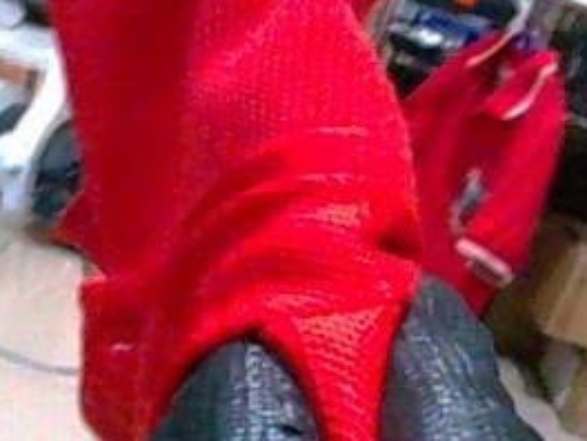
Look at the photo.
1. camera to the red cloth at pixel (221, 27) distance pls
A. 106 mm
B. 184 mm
A.
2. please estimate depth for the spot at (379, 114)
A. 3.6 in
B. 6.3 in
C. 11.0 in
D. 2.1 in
A.
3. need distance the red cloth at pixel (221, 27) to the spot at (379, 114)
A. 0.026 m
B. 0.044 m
A.
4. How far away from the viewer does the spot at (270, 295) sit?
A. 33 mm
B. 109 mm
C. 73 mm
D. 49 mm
C.
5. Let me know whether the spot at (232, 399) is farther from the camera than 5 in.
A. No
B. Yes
A.
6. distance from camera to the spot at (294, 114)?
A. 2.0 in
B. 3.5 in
B.
